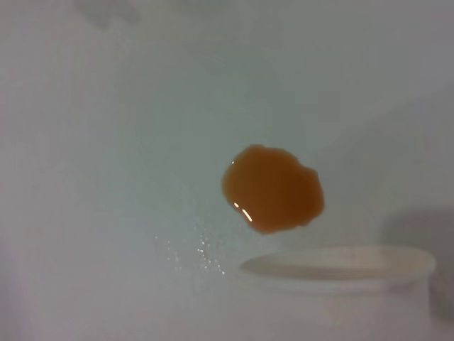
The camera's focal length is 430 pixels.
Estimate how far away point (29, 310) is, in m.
0.211
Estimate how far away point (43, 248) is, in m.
0.216
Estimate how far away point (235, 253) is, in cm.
20.6
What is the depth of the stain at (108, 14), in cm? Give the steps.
Physical span ≈ 3.2 cm
Edge pixels: (81, 14), (139, 14)
Span in the image = 139 − 81 = 58 px
Distance from the camera = focal length × physical span ÷ span in the image = 430 × 3.2 ÷ 58 = 23.7 cm
